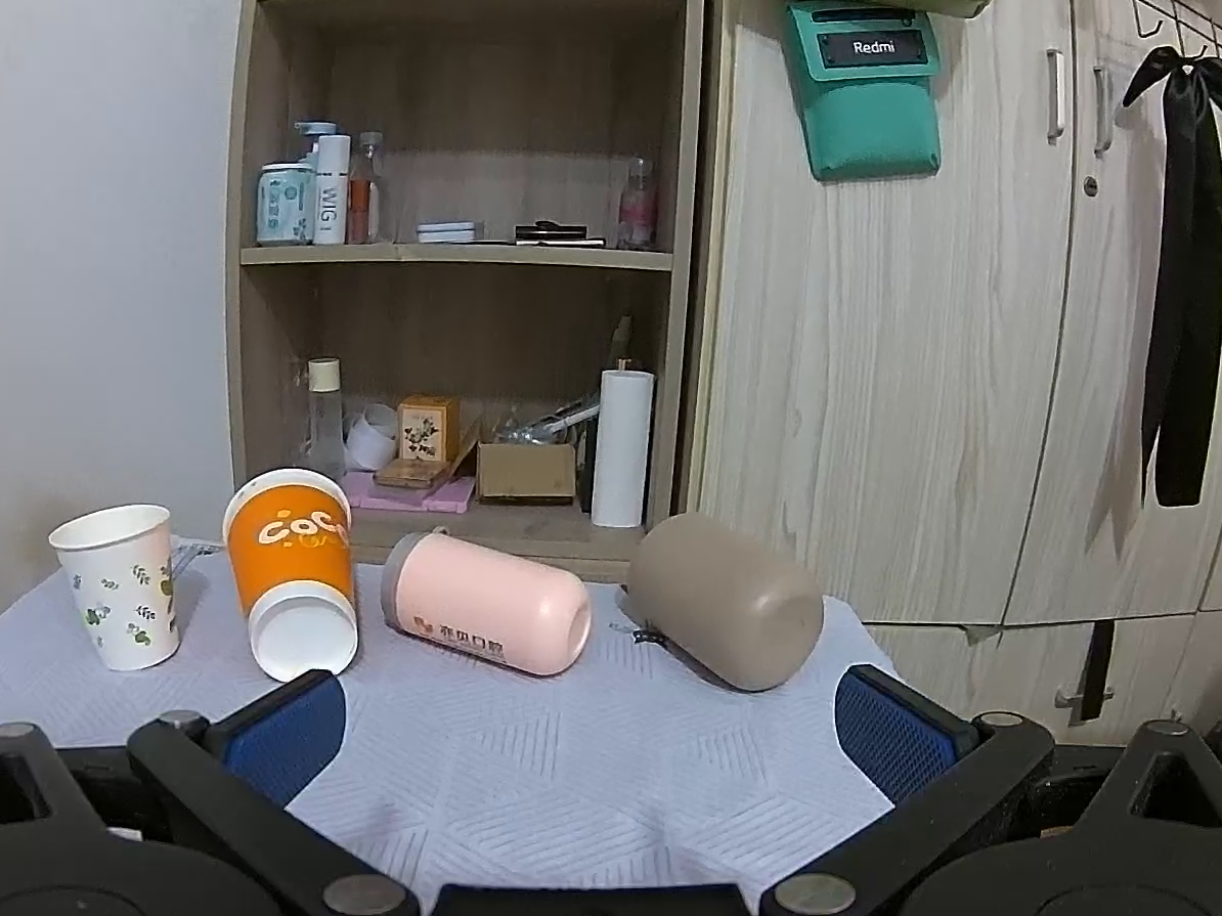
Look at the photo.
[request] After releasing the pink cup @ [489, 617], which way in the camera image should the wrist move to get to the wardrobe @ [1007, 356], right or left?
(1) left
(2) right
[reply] (2)
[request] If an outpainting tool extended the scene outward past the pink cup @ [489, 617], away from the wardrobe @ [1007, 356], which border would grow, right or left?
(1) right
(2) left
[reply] (2)
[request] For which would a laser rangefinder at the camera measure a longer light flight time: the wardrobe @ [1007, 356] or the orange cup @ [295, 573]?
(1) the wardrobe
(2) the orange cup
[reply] (1)
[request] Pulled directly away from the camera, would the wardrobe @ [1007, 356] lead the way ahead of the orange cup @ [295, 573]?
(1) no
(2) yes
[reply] (2)
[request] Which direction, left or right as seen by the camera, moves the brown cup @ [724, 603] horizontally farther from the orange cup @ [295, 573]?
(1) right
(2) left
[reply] (1)
